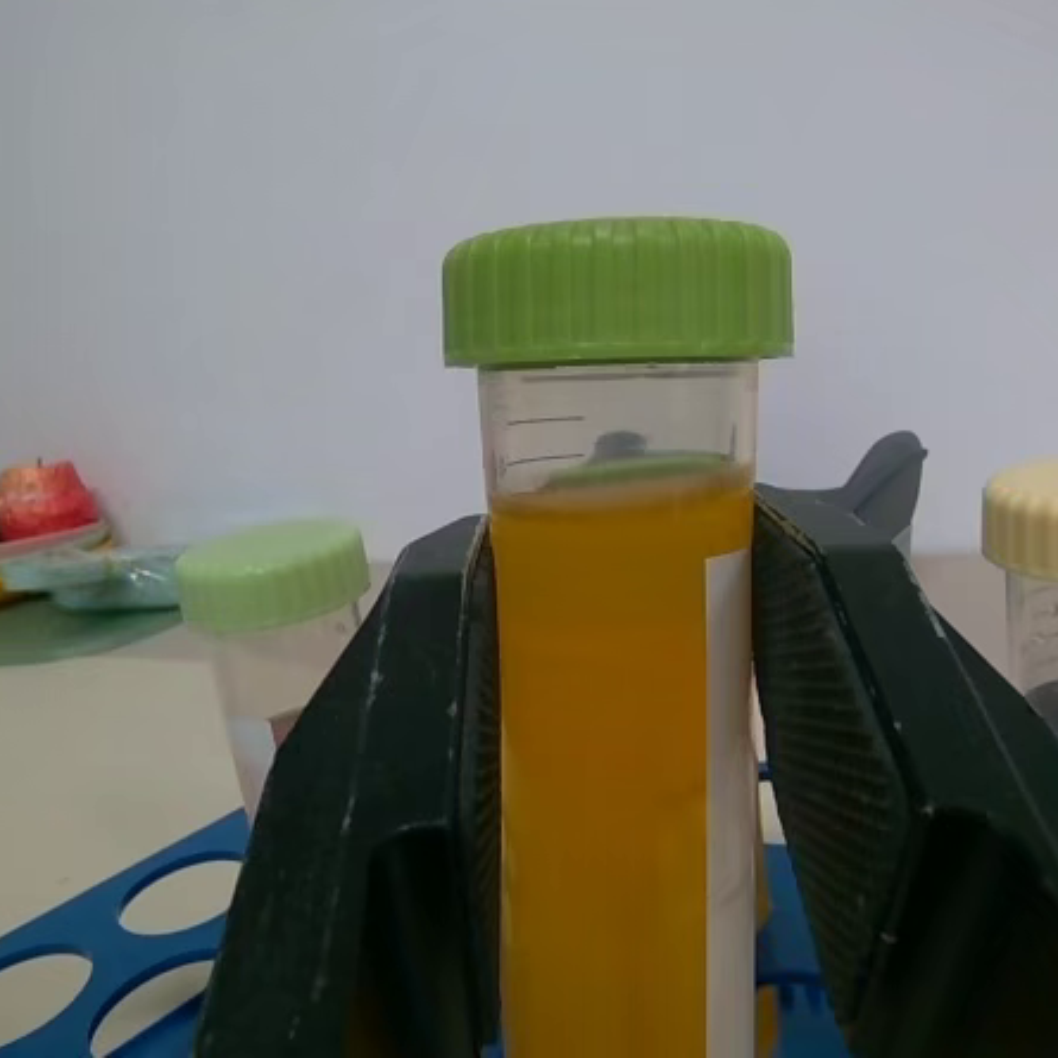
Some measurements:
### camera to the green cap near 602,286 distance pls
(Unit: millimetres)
Around 77 millimetres.

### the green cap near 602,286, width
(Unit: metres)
0.011 metres, roughly.

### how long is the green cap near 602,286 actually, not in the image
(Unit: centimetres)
close to 3.1 centimetres

